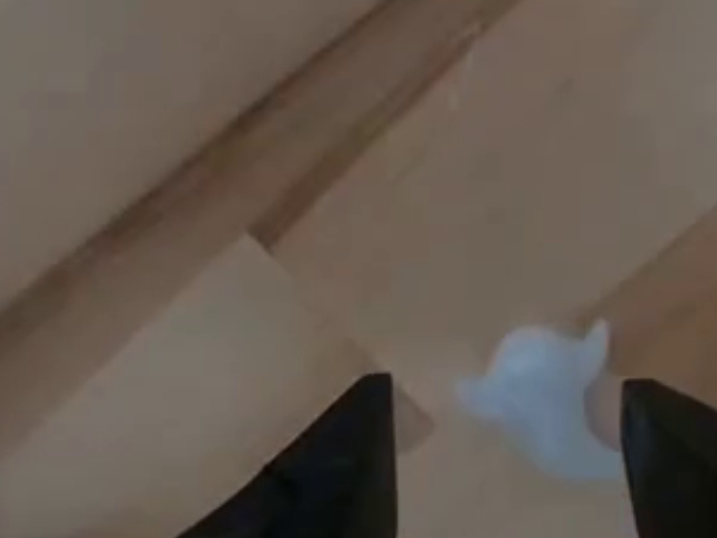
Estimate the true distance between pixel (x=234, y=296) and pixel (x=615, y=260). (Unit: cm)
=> 5.9 cm
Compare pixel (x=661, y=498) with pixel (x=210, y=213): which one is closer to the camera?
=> Pixel (x=661, y=498)
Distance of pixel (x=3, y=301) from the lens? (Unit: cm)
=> 13.0 cm
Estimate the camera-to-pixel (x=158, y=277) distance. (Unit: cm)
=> 12.5 cm
